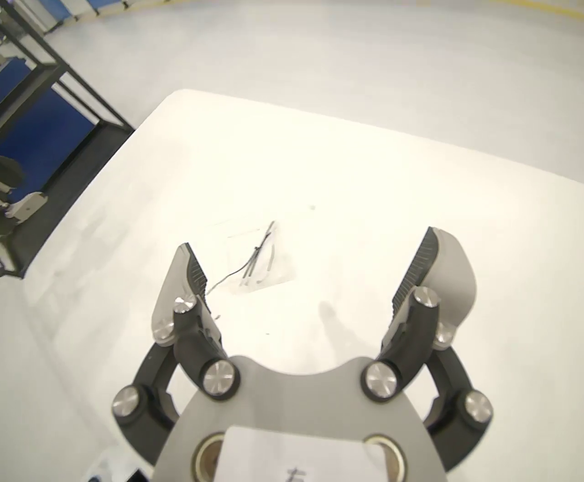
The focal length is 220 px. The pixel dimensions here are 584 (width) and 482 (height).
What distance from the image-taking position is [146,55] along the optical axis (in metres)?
2.439

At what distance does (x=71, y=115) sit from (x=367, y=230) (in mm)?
1625

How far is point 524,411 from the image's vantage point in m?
0.191

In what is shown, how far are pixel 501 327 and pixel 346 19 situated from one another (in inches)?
96.13

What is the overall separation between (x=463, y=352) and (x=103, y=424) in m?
0.474

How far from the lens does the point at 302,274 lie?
29.4 centimetres

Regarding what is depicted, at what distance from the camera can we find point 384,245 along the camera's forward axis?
0.939 feet

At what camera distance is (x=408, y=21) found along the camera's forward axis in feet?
5.238

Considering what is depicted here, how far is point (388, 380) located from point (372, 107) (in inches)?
61.23

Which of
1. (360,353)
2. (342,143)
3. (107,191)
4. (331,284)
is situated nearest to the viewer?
(360,353)

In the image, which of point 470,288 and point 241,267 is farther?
point 241,267

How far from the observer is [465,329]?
232 millimetres

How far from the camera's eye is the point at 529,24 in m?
1.338

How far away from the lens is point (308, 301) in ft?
0.911

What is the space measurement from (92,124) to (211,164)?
4.335ft

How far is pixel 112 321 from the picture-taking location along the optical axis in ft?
1.075

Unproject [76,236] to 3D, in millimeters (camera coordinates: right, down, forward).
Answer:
(-476, 15, 426)

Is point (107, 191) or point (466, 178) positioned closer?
point (466, 178)

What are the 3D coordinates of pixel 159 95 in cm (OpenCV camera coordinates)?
(-132.6, -126.4, 195.4)

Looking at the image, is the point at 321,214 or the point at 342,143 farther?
the point at 342,143

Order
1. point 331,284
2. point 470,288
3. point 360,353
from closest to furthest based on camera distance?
point 470,288 < point 360,353 < point 331,284

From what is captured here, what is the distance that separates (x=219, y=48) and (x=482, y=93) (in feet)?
7.443

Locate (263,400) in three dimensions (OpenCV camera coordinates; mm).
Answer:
(-9, 43, 53)
